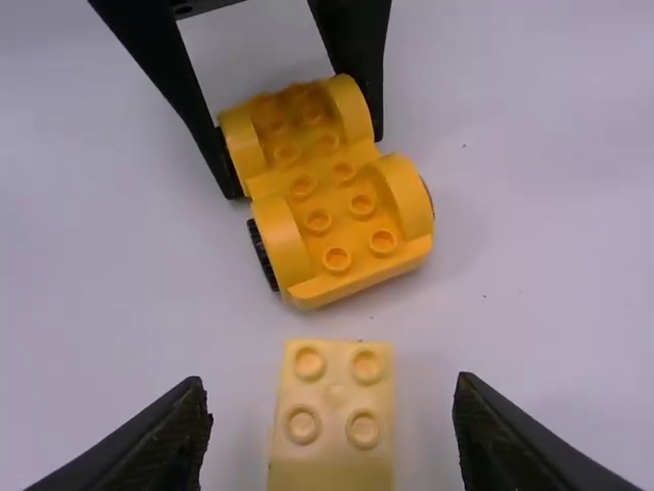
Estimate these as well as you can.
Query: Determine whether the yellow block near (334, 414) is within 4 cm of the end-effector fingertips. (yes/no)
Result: yes
